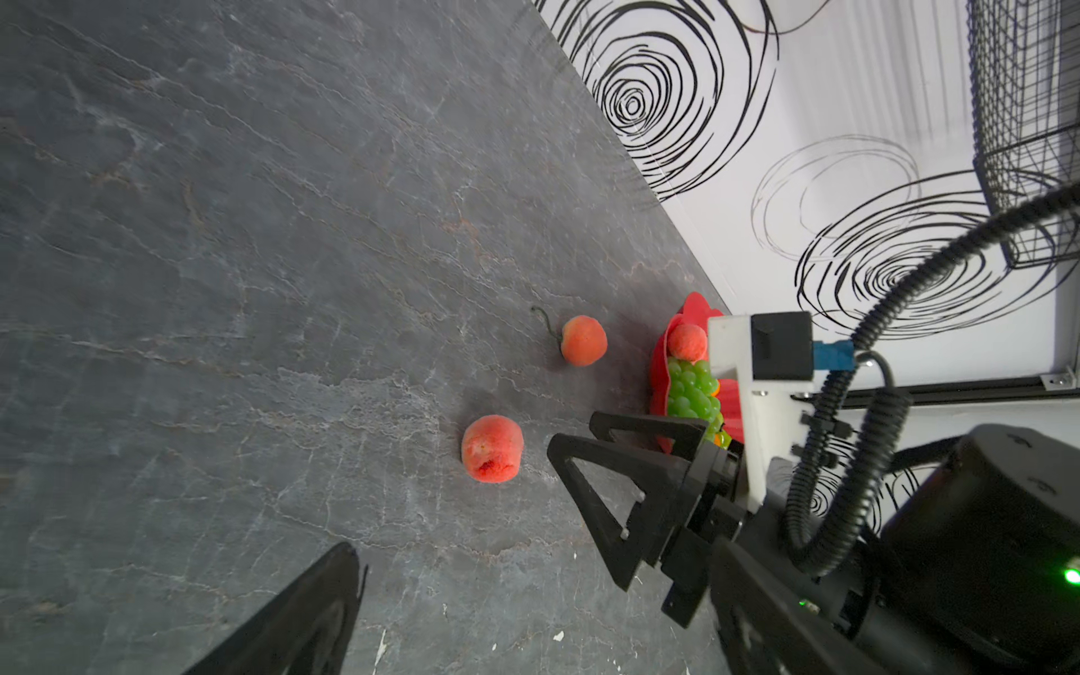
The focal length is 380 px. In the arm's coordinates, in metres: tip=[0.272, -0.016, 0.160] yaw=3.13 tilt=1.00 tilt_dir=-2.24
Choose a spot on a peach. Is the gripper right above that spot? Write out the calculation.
Peach: at (493, 444)
Going straight down, the gripper lands at: (330, 503)
Gap right in the image ≈ 0.082 m
Gap up in the image ≈ 0.029 m
Image right, in the arm's axes = (cos(yaw), sin(yaw)) = (cos(3.13), sin(3.13)) = (-1.000, 0.012)
Image up, in the arm's axes = (-sin(yaw), cos(yaw)) = (-0.012, -1.000)
Move = gap right × image right + gap up × image up = 0.082 × (-1.000, 0.012) + 0.029 × (-0.012, -1.000) = (-0.082, -0.028) m
Target = tip + move = (0.272, -0.016) + (-0.082, -0.028) = (0.190, -0.044) m
Length of the move = √((-0.082)² + (-0.028)²) = 0.087 m
Lined up (within 0.02 m)? 0.087 ≥ 0.02, so no
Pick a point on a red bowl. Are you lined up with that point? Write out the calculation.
Red bowl: at (661, 381)
Going straight down, the gripper lands at: (330, 503)
Gap right in the image ≈ 0.299 m
Gap up in the image ≈ 0.090 m
Image right, in the arm's axes = (cos(yaw), sin(yaw)) = (cos(3.13), sin(3.13)) = (-1.000, 0.012)
Image up, in the arm's axes = (-sin(yaw), cos(yaw)) = (-0.012, -1.000)
Move = gap right × image right + gap up × image up = 0.299 × (-1.000, 0.012) + 0.090 × (-0.012, -1.000) = (-0.300, -0.086) m
Target = tip + move = (0.272, -0.016) + (-0.300, -0.086) = (-0.028, -0.102) m
Length of the move = √((-0.300)² + (-0.086)²) = 0.312 m
Lined up (within 0.02 m)? 0.312 ≥ 0.02, so no
